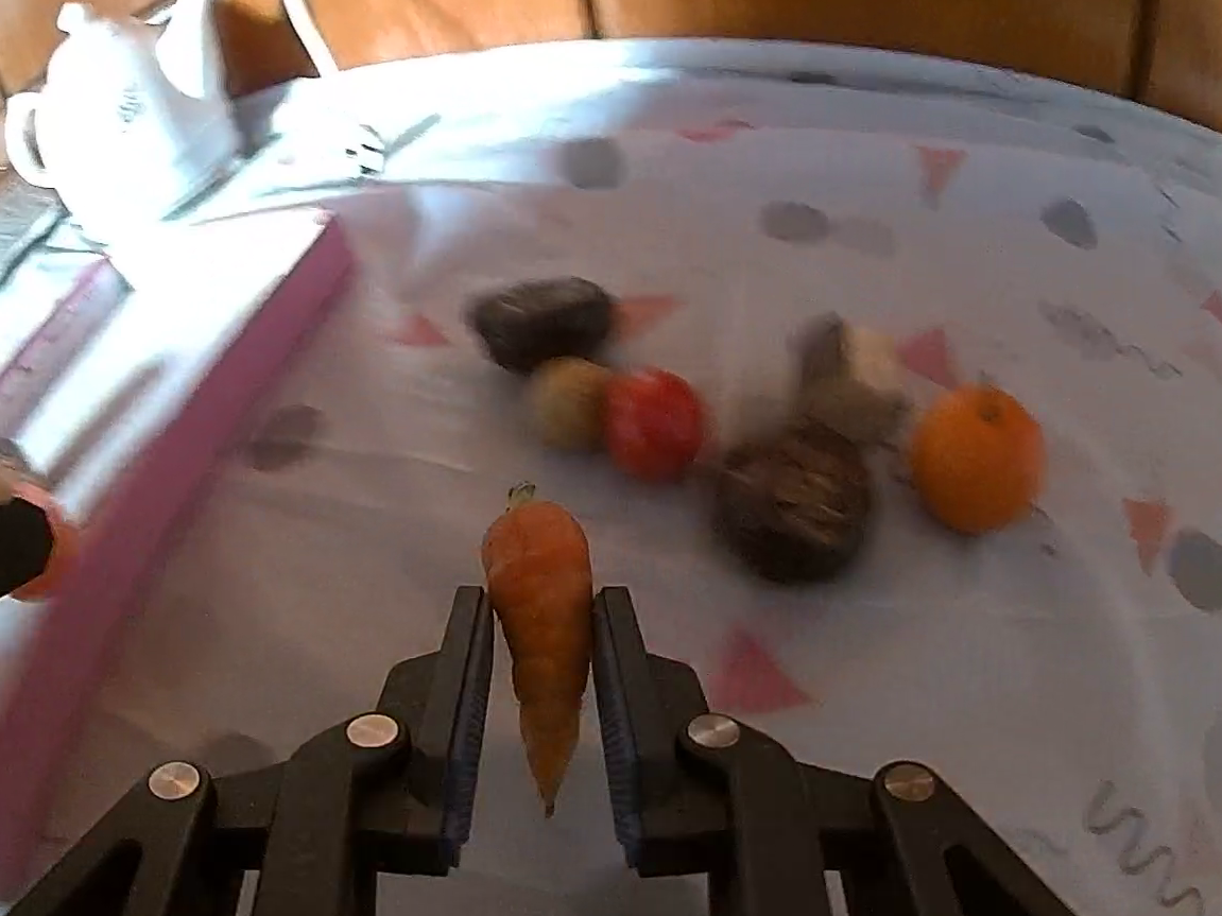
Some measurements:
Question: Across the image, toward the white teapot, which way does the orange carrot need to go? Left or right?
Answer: Left

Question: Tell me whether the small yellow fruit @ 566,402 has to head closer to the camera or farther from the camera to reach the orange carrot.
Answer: Closer

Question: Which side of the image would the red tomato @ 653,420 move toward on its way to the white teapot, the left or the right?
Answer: Left

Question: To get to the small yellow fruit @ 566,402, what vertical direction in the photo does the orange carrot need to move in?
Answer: Up

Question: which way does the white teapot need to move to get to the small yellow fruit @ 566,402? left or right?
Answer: Right

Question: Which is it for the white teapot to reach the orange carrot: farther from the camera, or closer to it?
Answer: Closer

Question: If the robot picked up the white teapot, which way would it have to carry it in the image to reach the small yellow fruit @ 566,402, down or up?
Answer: Down

